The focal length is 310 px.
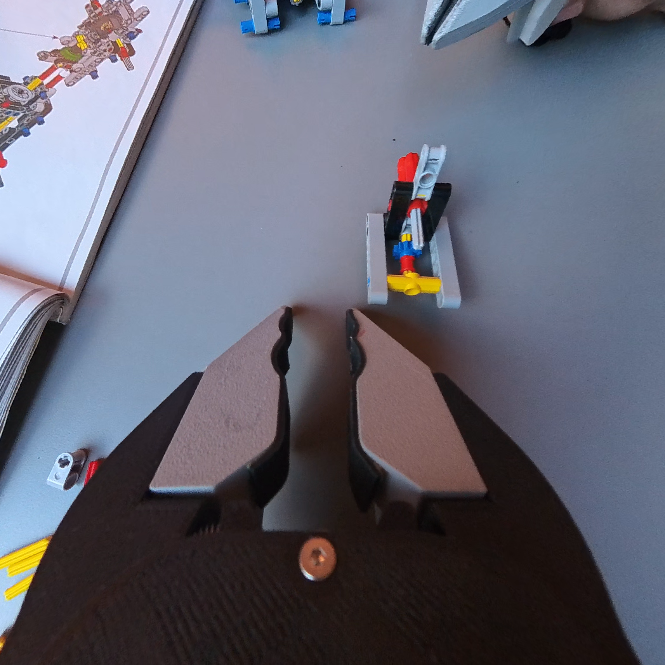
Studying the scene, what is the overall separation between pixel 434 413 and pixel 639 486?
5.18 inches

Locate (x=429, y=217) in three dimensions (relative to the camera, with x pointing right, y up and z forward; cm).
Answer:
(4.3, 5.2, 14.6)

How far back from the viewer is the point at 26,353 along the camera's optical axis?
0.429 feet

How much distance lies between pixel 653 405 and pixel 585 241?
8.6 centimetres

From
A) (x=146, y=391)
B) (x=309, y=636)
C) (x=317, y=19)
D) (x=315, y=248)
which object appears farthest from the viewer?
(x=317, y=19)

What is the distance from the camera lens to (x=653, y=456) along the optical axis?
0.473 feet

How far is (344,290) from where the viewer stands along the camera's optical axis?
0.520 feet

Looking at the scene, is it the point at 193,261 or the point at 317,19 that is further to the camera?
the point at 317,19

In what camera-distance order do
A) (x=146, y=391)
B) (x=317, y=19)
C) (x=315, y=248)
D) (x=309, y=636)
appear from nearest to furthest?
(x=309, y=636) < (x=146, y=391) < (x=315, y=248) < (x=317, y=19)

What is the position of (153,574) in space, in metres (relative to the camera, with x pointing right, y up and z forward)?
(-0.028, -0.037, 0.046)

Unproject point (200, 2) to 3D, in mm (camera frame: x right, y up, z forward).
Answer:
(-85, 211, 203)

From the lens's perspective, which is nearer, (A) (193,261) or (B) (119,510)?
(B) (119,510)

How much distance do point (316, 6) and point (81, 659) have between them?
0.995 feet

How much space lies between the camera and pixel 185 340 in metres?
0.15

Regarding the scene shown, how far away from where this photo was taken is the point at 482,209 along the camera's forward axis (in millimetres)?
174

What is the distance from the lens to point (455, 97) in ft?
0.63

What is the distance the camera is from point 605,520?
0.14 m

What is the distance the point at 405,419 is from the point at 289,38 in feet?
0.79

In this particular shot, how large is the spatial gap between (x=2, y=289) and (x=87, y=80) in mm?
135

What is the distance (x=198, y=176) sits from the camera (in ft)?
0.56

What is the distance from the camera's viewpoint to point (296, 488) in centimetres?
13.4

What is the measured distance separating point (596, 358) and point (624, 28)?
0.720ft

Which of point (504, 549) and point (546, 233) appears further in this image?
point (546, 233)
